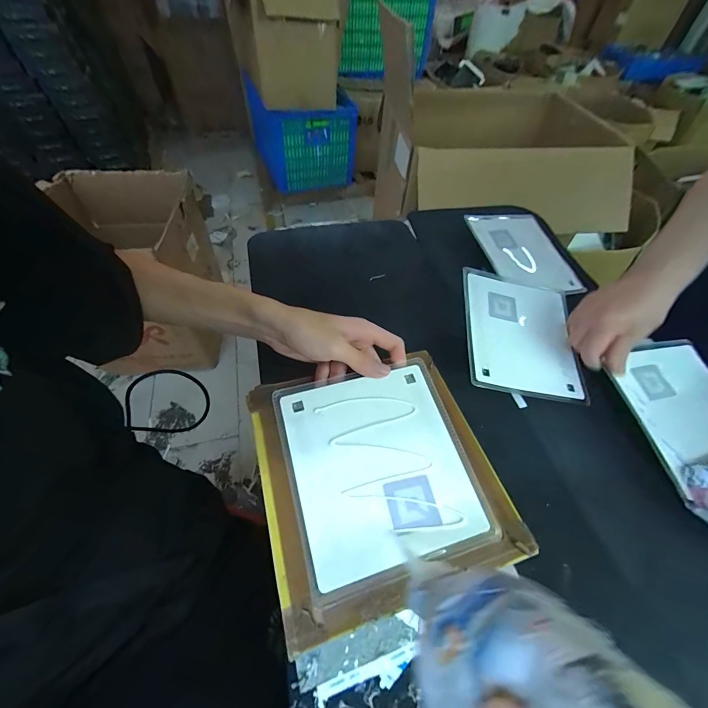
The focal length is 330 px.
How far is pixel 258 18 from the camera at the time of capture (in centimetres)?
114.5

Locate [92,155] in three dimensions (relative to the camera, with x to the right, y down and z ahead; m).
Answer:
(-1.084, -0.823, 1.354)

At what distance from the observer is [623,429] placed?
15.15 inches

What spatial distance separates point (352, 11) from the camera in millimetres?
1621

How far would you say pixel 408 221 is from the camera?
63.3 centimetres

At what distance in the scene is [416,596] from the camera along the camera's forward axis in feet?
0.770

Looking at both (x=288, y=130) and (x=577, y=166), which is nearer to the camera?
(x=577, y=166)

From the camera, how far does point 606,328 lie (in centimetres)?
36.0

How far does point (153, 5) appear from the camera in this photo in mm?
1879

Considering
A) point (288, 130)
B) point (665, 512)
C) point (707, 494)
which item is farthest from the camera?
point (288, 130)

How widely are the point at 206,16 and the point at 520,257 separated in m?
2.486

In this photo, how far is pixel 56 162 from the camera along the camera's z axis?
4.262 ft

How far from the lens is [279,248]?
57.9 cm

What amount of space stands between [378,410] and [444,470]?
0.078 meters

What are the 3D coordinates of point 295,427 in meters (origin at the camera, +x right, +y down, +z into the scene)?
(-0.053, 0.066, 0.296)

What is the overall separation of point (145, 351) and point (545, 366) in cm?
116.7

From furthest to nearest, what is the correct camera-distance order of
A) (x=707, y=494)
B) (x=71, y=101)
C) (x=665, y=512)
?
1. (x=71, y=101)
2. (x=665, y=512)
3. (x=707, y=494)

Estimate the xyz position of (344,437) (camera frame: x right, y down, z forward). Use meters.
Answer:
(-0.008, 0.075, 0.293)

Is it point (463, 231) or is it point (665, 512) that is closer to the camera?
point (665, 512)

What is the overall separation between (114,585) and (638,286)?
0.629 m

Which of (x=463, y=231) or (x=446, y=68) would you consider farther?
(x=446, y=68)

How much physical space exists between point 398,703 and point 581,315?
414 mm

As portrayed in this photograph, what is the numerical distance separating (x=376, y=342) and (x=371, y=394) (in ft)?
0.178
